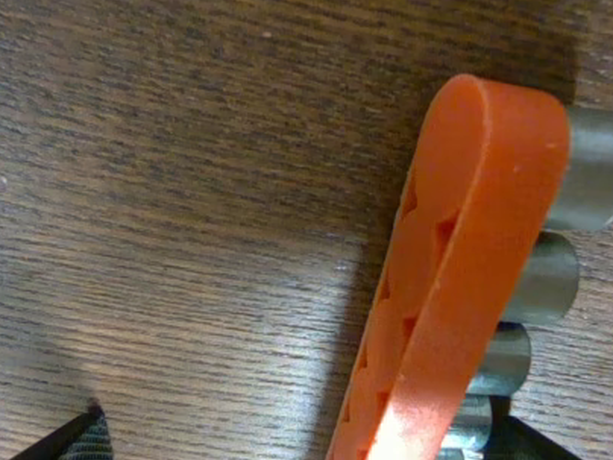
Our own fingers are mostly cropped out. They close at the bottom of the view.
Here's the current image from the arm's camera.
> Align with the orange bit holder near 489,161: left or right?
Right.
